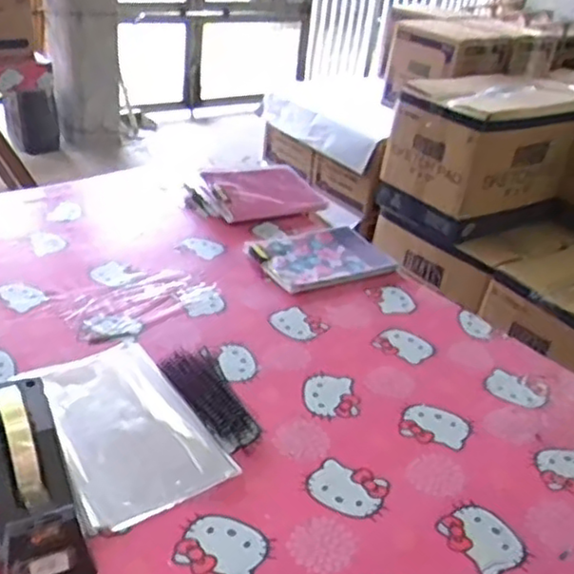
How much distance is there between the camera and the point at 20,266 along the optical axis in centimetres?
103.9

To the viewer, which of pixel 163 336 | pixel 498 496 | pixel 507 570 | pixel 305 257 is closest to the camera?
pixel 507 570

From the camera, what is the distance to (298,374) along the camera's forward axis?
2.943 ft

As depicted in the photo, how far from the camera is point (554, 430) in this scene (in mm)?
858

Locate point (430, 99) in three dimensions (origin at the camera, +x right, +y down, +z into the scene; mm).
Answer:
(409, -537, 2004)

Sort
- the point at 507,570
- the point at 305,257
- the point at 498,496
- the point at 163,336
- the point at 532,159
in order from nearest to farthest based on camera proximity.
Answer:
the point at 507,570 < the point at 498,496 < the point at 163,336 < the point at 305,257 < the point at 532,159

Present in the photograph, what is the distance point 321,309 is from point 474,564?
0.460 metres

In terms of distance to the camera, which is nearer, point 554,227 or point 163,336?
point 163,336

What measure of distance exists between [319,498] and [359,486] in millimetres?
47

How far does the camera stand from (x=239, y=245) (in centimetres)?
116.7

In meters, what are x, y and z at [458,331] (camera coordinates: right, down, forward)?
(0.248, 0.064, 1.007)

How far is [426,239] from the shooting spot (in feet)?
6.989

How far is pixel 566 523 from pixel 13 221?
3.105ft

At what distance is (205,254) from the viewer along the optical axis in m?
1.139

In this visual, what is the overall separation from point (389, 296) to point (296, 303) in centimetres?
15.6

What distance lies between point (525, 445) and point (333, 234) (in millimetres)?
517

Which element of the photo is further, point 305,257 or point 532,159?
point 532,159

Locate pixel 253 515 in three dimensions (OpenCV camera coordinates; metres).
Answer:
(-0.034, 0.231, 0.687)

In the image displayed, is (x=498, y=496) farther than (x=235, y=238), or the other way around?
(x=235, y=238)

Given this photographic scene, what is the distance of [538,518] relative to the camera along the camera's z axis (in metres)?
0.733

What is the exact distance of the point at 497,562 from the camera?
66.9 cm

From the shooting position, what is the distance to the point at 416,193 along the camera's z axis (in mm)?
2118

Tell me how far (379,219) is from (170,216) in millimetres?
1138
